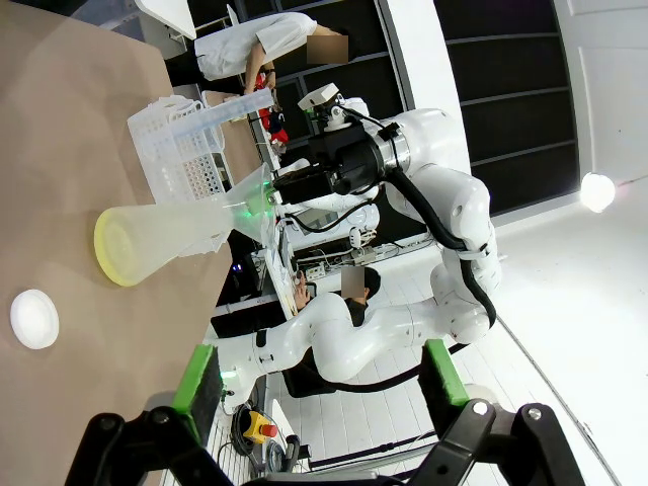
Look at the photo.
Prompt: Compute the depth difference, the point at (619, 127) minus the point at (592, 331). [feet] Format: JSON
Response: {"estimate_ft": 3.2}

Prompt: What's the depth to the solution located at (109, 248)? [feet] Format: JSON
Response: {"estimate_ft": 1.3}

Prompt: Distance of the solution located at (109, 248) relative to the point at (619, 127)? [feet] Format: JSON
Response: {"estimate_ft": 19.3}

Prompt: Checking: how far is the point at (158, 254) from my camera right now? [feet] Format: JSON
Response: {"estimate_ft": 1.4}

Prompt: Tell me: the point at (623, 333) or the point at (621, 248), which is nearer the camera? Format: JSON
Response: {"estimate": "point at (623, 333)"}

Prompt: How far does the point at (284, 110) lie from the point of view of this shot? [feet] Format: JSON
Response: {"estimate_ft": 14.3}

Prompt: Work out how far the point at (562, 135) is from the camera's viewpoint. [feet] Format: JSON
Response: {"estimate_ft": 15.3}

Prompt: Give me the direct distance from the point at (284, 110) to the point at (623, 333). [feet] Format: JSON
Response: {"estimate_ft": 15.0}

